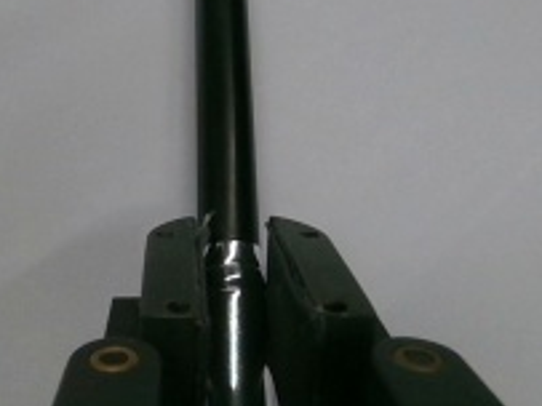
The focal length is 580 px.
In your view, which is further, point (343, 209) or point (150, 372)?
point (343, 209)

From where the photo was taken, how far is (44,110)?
0.122 metres

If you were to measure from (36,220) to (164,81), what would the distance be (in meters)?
0.043

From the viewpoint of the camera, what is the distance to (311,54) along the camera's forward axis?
14.1 centimetres

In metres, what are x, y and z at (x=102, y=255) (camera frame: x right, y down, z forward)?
(-0.034, 0.010, 0.112)

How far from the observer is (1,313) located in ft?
0.340

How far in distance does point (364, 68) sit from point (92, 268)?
0.078 m

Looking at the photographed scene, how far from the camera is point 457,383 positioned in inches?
2.66

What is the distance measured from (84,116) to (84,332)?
4.7 centimetres

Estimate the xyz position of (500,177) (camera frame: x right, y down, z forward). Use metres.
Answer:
(0.049, -0.005, 0.138)

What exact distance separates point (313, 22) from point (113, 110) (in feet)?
0.175

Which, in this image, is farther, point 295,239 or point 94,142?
point 94,142

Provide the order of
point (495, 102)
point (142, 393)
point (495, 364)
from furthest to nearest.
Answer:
point (495, 102) > point (495, 364) > point (142, 393)

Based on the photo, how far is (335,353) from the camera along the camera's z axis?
0.073 m

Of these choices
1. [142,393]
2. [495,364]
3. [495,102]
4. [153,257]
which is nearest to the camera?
[142,393]

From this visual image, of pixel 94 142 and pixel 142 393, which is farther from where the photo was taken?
pixel 94 142

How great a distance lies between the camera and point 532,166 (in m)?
0.141

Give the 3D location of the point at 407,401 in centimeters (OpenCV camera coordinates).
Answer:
(1.4, 2.1, 6.4)

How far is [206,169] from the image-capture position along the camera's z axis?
0.325 ft

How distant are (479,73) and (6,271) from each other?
0.116m

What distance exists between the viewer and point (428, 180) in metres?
0.134

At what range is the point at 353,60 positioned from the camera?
14.2 cm

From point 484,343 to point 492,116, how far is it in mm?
53
